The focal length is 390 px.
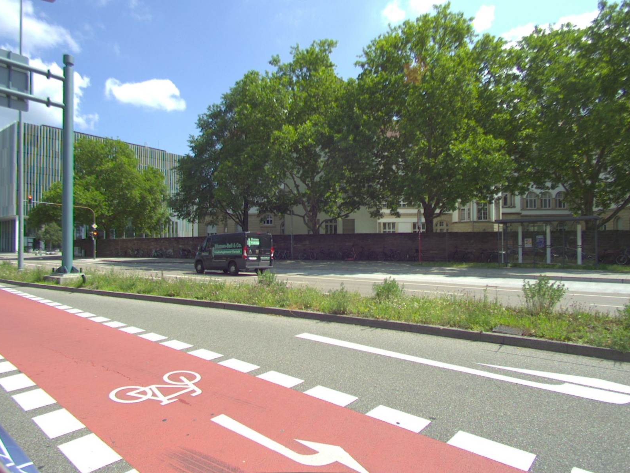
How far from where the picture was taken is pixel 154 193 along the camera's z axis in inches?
2056

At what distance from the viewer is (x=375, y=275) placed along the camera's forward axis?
70.4 feet

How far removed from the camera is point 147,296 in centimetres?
949

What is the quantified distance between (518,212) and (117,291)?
197 feet

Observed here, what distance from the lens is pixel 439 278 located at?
18658 millimetres

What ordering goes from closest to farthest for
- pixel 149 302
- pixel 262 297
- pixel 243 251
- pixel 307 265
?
pixel 262 297 < pixel 149 302 < pixel 243 251 < pixel 307 265

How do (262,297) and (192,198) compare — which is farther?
(192,198)

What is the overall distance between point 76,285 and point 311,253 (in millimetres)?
23452

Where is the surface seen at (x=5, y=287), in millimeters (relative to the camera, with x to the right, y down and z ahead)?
(-10433, 1675, 12958)

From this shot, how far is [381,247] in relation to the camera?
3190cm

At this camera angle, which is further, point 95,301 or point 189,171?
point 189,171

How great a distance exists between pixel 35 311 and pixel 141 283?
3.64 m

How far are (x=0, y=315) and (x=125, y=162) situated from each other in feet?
155

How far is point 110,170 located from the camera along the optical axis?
160ft

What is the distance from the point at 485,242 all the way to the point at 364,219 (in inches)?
670

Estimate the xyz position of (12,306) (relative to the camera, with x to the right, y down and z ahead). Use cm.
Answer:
(-699, 157, 891)

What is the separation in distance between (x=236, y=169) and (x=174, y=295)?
74.3 feet

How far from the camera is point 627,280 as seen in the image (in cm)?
1529

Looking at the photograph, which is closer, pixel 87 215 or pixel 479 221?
pixel 87 215

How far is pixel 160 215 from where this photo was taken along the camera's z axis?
190 feet

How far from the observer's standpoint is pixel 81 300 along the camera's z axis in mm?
9739

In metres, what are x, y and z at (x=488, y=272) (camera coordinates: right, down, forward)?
(8.34, 1.70, 19.09)

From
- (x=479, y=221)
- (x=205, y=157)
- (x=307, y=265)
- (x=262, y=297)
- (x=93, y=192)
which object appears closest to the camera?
(x=262, y=297)
